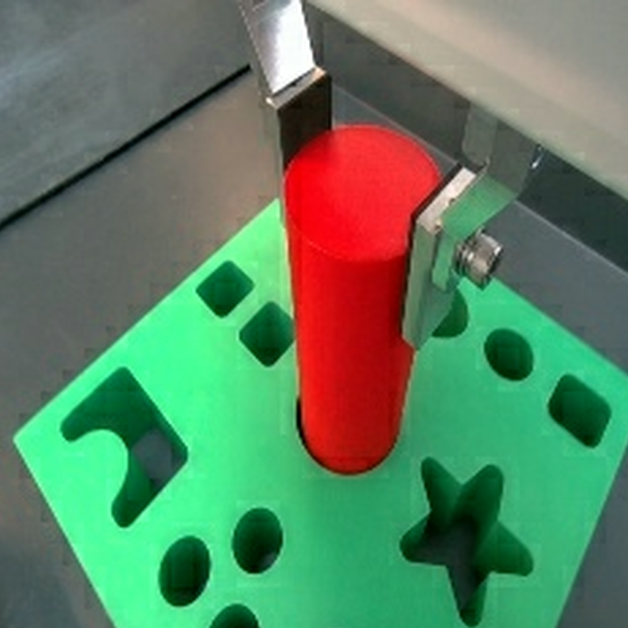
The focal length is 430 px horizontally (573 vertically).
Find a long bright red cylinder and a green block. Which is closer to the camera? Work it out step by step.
Long bright red cylinder: pixel (354, 191), depth ≈ 12.6 cm
Green block: pixel (265, 596), depth ≈ 17.1 cm
Compare the depths: 12.6 < 17.1
Answer: long bright red cylinder
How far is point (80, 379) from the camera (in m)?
0.219
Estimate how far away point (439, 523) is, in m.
0.224
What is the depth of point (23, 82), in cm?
34.6
